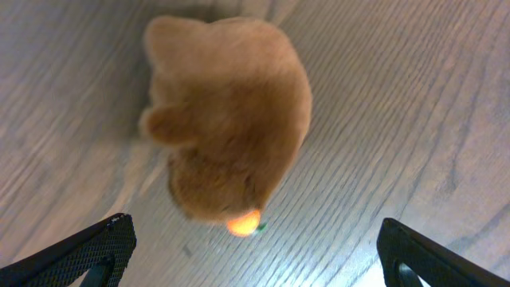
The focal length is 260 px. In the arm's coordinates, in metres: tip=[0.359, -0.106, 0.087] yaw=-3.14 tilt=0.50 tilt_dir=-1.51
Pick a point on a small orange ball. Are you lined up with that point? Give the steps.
Small orange ball: pixel (241, 226)
Going straight down, the gripper lands at: (255, 213)
Error right in the image ≈ -0.008 m
Error up in the image ≈ -0.013 m
Image right, in the arm's axes = (cos(yaw), sin(yaw)) = (cos(-3.14), sin(-3.14)) = (-1.000, -0.002)
Image up, in the arm's axes = (-sin(yaw), cos(yaw)) = (0.002, -1.000)
Move = error right × image right + error up × image up = -0.008 × (-1.000, -0.002) + (-0.013) × (0.002, -1.000) = (0.008, 0.013) m
New position = tip + move = (0.359, -0.106) + (0.008, 0.013) = (0.367, -0.093) m
Length of the move = √(0.008² + 0.013²) = 0.015 m
Lined up (within 0.02 m)? 0.015 < 0.02, so yes
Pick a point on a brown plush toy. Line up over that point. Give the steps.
Brown plush toy: pixel (227, 115)
Going straight down, the gripper lands at: (255, 213)
Error right in the image ≈ -0.012 m
Error up in the image ≈ 0.049 m
Image right, in the arm's axes = (cos(yaw), sin(yaw)) = (cos(-3.14), sin(-3.14)) = (-1.000, -0.002)
Image up, in the arm's axes = (-sin(yaw), cos(yaw)) = (0.002, -1.000)
Move = error right × image right + error up × image up = -0.012 × (-1.000, -0.002) + 0.049 × (0.002, -1.000) = (0.012, -0.049) m
New position = tip + move = (0.359, -0.106) + (0.012, -0.049) = (0.371, -0.155) m
Length of the move = √(0.012² + (-0.049)²) = 0.050 m
Already lined up (within 0.02 m)? 0.050 ≥ 0.02, so no
